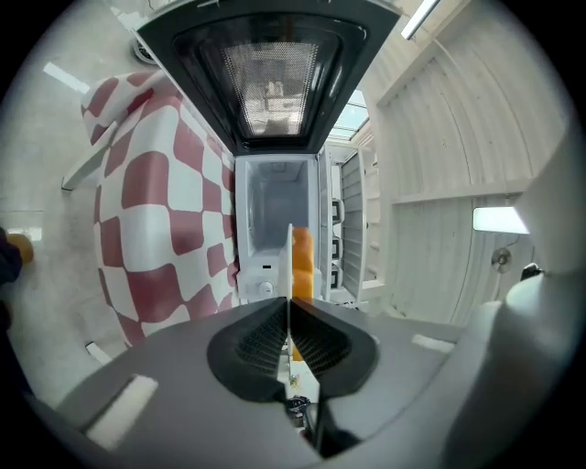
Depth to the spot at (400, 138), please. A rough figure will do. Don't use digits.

Six feet.

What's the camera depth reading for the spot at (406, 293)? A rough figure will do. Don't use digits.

Six feet.

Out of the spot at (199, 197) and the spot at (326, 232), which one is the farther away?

The spot at (326, 232).

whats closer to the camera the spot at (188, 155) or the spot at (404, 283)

The spot at (188, 155).

